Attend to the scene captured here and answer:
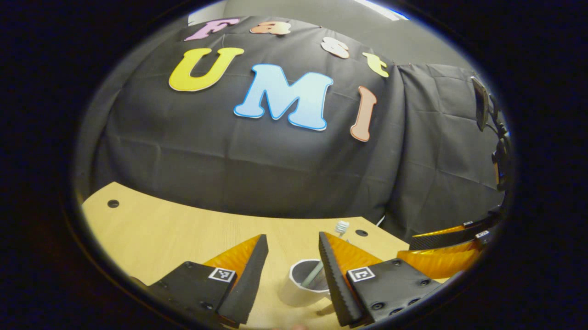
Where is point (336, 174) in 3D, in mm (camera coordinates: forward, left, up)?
(708, -212, -31)

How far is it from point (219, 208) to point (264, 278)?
0.430 metres

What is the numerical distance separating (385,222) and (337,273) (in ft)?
3.278

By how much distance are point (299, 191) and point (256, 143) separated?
310mm

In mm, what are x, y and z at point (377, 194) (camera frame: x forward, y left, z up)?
(831, -541, -185)

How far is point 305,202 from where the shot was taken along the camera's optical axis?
688mm

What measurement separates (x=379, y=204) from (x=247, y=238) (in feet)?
2.878

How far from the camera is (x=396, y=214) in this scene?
0.710 meters

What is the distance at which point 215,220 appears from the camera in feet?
1.324

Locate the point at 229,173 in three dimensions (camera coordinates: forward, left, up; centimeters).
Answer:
(55.4, 25.9, -2.1)

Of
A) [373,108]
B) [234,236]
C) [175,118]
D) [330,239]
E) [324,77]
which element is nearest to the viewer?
[330,239]

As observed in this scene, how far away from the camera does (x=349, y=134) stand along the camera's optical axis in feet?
2.265

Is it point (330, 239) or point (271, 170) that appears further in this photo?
point (271, 170)

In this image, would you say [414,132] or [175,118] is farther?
[414,132]

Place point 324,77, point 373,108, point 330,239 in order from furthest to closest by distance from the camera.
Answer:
1. point 373,108
2. point 324,77
3. point 330,239

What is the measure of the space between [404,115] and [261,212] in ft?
3.672

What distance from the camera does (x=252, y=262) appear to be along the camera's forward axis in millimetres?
82

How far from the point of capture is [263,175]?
0.603 metres

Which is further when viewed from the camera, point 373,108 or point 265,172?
point 373,108

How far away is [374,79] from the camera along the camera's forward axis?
2.323 ft

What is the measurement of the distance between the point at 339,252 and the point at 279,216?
0.599 metres

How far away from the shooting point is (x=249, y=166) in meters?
0.577

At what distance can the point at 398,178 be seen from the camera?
76.5cm
